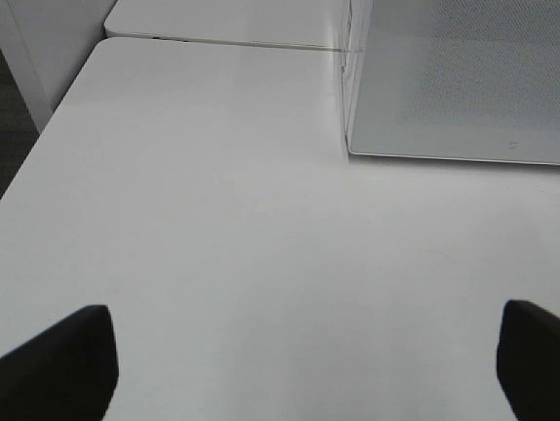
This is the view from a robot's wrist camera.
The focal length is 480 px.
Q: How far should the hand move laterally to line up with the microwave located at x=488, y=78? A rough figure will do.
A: Right: 16 cm
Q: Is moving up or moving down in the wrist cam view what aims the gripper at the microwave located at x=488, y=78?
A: Up
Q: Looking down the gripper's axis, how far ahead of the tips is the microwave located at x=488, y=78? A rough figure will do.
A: 34 cm
